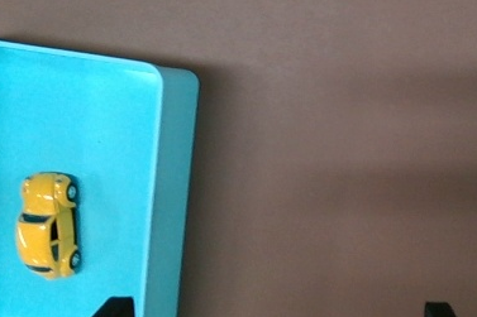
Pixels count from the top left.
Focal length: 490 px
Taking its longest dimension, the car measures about 10.2 centimeters.
